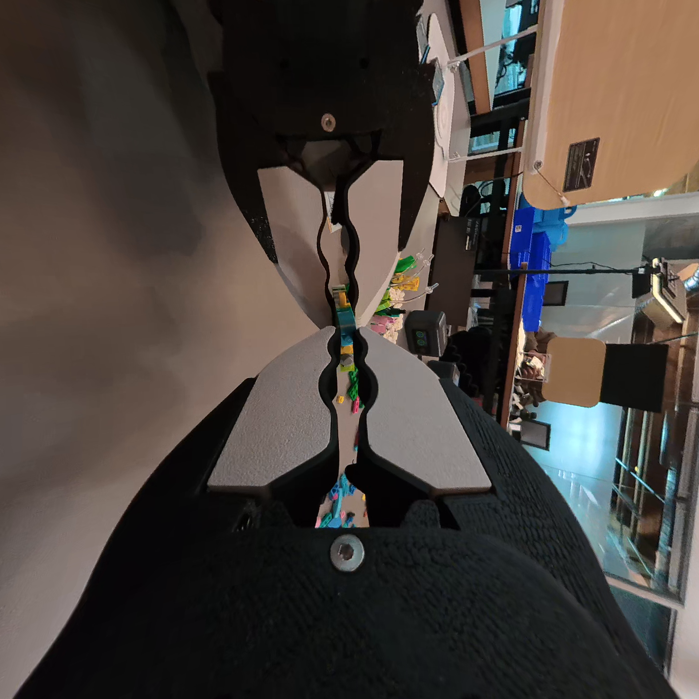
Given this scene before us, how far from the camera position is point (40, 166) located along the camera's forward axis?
0.399 feet

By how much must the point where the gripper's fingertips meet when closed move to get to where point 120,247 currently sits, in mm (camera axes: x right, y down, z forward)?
(-115, -43, 4)

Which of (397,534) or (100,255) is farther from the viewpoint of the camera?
(100,255)

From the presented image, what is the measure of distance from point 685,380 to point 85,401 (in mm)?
4447

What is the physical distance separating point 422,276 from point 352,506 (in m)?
0.410

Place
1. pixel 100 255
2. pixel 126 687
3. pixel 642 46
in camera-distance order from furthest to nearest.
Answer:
pixel 642 46 > pixel 100 255 > pixel 126 687

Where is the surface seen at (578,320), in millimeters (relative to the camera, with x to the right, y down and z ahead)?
(2597, -332, 3323)

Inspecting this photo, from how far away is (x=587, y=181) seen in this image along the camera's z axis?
1.585ft

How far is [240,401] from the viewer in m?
0.086

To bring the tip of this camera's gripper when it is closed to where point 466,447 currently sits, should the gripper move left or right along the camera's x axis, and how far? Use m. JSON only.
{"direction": "right", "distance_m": 0.030}

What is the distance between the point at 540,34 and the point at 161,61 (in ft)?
1.707

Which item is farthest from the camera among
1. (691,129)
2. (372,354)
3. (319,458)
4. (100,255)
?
(691,129)

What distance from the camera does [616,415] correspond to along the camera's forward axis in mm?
3086

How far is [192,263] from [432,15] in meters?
0.567

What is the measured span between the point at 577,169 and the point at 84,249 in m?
0.648

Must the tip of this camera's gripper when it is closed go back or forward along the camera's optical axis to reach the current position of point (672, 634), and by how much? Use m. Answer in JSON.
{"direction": "forward", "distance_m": 2.587}

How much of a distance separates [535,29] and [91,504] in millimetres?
704

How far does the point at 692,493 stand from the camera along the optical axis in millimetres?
2732

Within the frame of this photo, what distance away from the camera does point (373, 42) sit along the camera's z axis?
0.108 metres

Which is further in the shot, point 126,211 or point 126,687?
point 126,211

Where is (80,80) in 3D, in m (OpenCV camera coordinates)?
(-0.118, -0.118, 0.129)

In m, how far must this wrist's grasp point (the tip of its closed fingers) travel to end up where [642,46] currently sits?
0.602

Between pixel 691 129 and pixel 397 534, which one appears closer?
pixel 397 534

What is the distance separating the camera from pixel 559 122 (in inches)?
17.63

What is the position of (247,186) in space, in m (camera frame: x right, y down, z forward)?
(-0.045, -0.071, 0.128)

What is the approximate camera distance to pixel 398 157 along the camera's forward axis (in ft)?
0.426

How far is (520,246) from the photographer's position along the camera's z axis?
173.7cm
